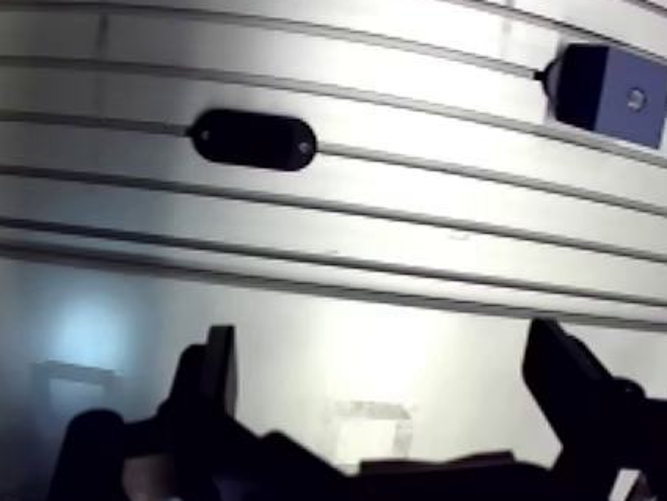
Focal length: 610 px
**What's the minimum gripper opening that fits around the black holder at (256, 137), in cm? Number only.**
4.7

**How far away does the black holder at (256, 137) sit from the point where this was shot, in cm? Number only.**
48.4

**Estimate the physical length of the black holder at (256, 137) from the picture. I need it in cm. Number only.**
11.2

